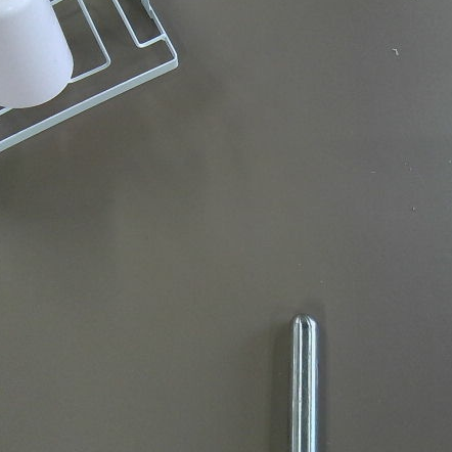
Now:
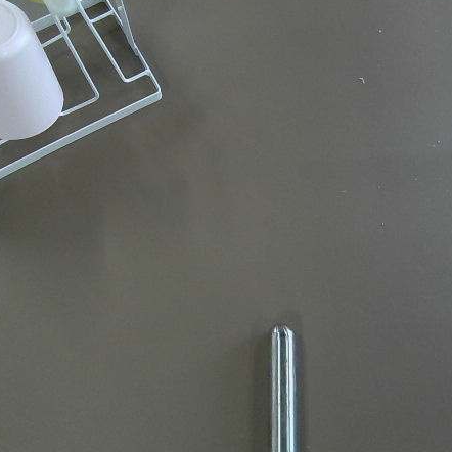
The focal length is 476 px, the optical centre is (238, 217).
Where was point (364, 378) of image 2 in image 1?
[390, 373]
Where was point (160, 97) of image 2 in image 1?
[176, 65]
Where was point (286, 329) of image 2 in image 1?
[309, 320]
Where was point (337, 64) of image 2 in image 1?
[370, 34]
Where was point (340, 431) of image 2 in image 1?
[362, 427]
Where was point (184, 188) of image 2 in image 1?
[201, 165]
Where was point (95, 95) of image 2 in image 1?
[107, 61]
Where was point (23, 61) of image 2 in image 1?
[28, 19]
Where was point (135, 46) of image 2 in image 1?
[150, 8]
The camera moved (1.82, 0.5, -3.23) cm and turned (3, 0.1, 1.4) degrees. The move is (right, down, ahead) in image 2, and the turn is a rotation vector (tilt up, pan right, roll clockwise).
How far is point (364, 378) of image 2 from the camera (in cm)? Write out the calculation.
In image 1: (390, 373)
Lens distortion: small
With the camera's turn undone = (390, 373) rotated by (-3, -0.1, -1.4) degrees = (396, 397)
Parallax in x = 396 − 364 = 32 px
Pixels from centre = 396 − 238 = 158 px
Depth = (focal length × move right − pixels from centre × move ahead) ÷ parallax = (476 × 1.82 − 158 × (-3.23)) ÷ 32 = (866.32 − (-510.34)) ÷ 32 = 1376.66 ÷ 32 = 43.0 cm
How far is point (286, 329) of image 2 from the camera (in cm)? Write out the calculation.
In image 1: (309, 320)
Lens distortion: small
With the camera's turn undone = (309, 320) rotated by (-3, -0.1, -1.4) degrees = (312, 345)
Parallax in x = 312 − 286 = 26 px
Pixels from centre = 312 − 238 = 74 px
Depth = (focal length × move right − pixels from centre × move ahead) ÷ parallax = (476 × 1.82 − 74 × (-3.23)) ÷ 26 = (866.32 − (-239.02)) ÷ 26 = 1105.34 ÷ 26 = 42.5 cm
